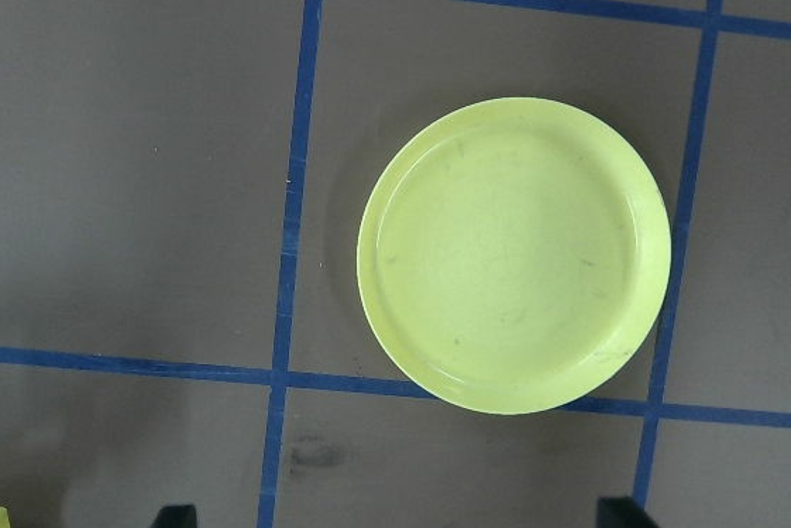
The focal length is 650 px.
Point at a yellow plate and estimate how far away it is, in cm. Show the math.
Pixel: (513, 261)
Opposite edges: (513, 99), (513, 412)
Size in pixels = 412 - 99 = 313 px
Real size ~ 18.5 cm
Depth = focal length * real size / size in pixels = 650 * 18.5 / 313 = 38.4 cm
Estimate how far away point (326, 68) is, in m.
0.38
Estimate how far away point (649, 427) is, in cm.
41.3
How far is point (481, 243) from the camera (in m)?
0.39
